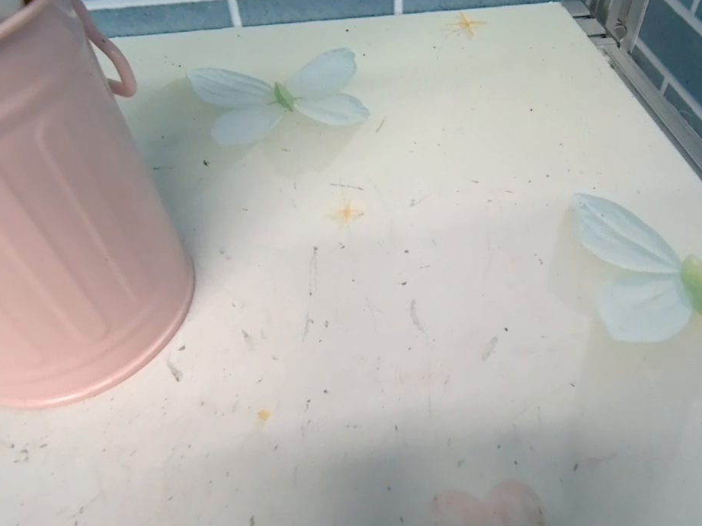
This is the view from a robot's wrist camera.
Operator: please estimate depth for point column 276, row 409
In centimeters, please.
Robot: Around 19.2 cm
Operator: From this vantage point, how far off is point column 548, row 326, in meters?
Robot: Around 0.208 m
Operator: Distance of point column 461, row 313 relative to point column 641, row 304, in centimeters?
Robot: Around 8.0 cm
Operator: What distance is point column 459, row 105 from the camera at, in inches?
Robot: Around 12.4 in
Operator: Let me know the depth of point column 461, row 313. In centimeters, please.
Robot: Around 21.5 cm
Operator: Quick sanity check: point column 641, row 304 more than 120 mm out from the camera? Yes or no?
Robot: Yes
